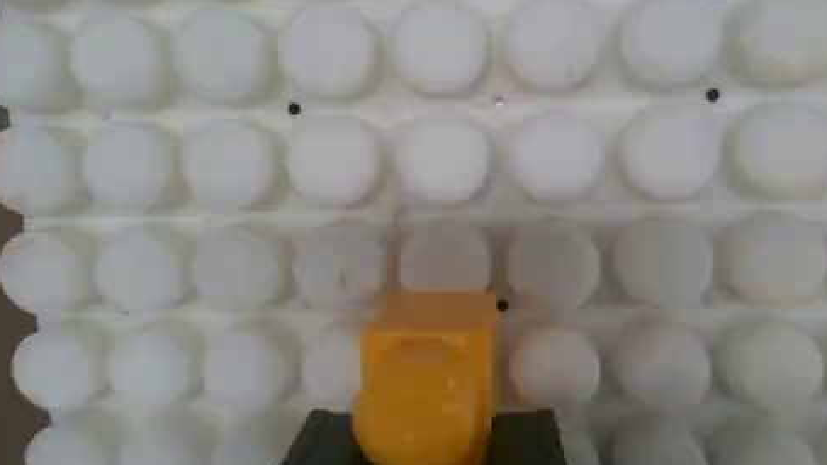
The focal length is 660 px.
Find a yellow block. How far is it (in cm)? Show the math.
Position in the image: (421, 457)
Endpoints: (360, 449), (486, 449)
Size in the image = 486 − 360 = 126 px
Physical size ≈ 2.5 cm
Depth = focal length × physical size ÷ size in the image = 660 × 2.5 ÷ 126 = 13.1 cm
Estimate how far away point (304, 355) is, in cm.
19.9
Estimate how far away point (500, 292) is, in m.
0.204
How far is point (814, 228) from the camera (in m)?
0.183
